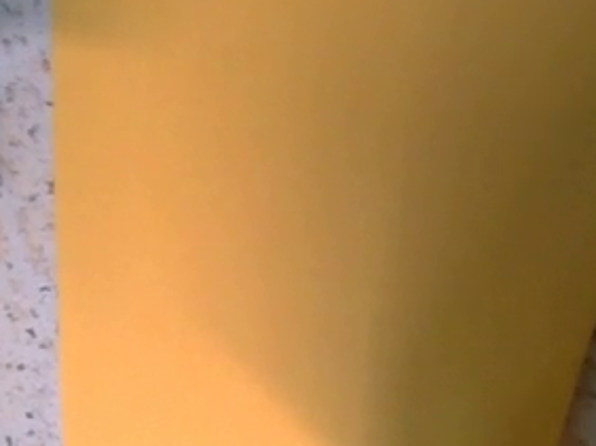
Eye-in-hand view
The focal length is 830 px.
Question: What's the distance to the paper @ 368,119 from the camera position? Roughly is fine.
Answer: 10cm.

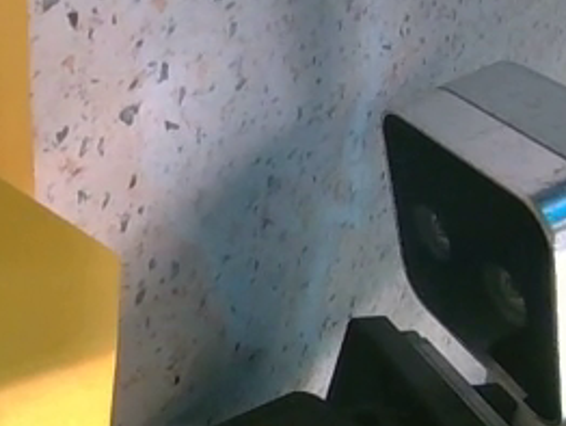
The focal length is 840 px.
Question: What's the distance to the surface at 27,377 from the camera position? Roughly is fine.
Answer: 9cm.

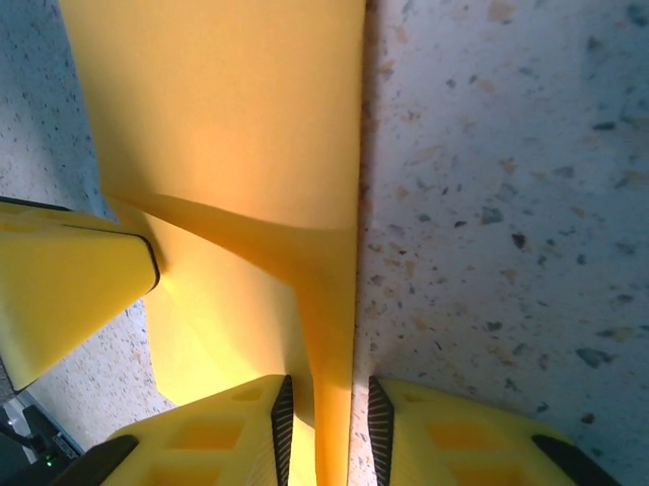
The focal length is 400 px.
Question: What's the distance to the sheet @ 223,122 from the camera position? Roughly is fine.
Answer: 9cm.

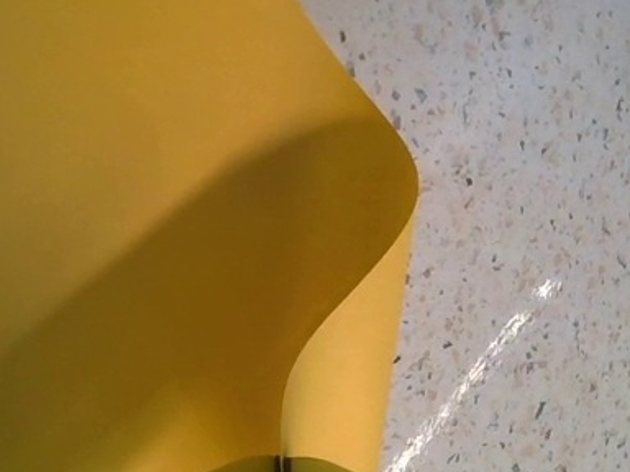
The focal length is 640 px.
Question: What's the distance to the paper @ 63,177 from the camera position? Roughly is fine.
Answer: 10cm.

